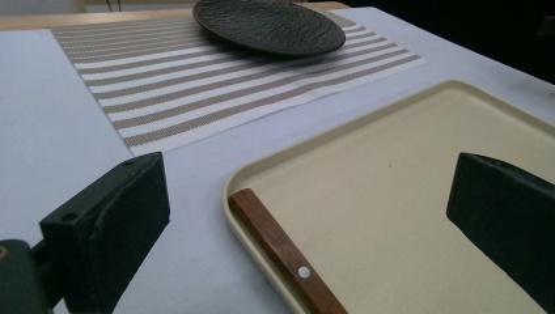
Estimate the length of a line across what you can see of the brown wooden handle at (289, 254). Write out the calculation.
Real size: about 1.5 cm
Opposite edges: (276, 264), (298, 248)
Apparent size = sqrt((298 - 276)^2 + (264 - 248)^2) = 27 px
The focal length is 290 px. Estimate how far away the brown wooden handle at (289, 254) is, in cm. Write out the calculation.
Depth = focal length * real size / apparent size = 290 * 1.5 / 27 = 16.1 cm
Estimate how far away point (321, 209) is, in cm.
19.3
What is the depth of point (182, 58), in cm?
31.6
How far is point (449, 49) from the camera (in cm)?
51.6
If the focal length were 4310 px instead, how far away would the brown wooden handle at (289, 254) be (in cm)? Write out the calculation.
Depth = focal length * real size / apparent size = 4310 * 1.5 / 27 = 239.4 cm
